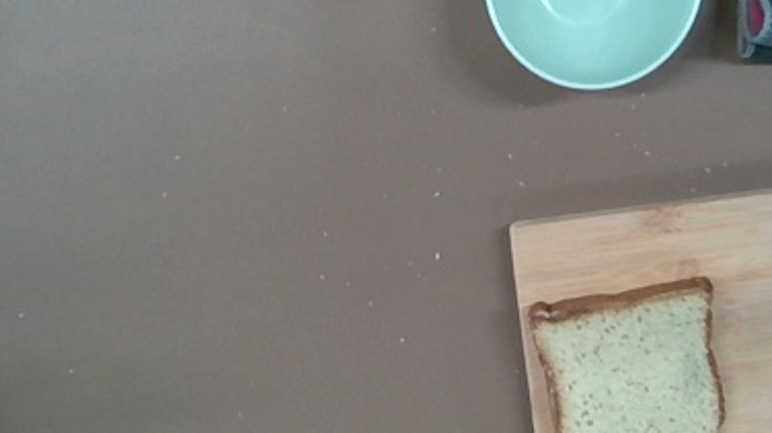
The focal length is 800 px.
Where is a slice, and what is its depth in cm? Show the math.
Location: (629, 390)
Endpoints: (550, 409), (718, 380)
Span in the image = sqrt((718 - 550)^2 + (409 - 380)^2) = 170 px
Real span ≈ 11.0 cm
Distance = focal length * real span / span in the image = 800 * 11.0 / 170 = 51.8 cm
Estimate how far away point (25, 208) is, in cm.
51.9
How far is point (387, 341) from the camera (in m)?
0.533
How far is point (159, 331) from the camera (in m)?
0.534
